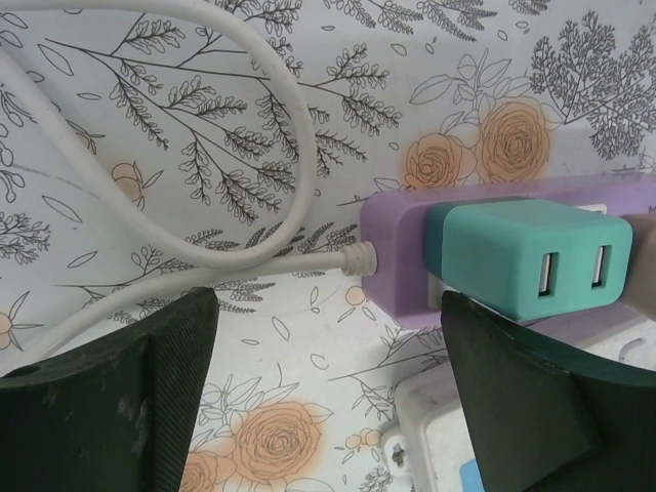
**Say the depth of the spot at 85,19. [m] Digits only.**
0.126

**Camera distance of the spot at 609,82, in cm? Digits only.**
18.8

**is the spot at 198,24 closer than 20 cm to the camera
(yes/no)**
Yes

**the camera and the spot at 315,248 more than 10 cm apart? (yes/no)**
Yes

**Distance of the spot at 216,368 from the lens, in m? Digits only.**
0.166

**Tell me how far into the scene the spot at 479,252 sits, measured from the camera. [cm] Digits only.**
11.2

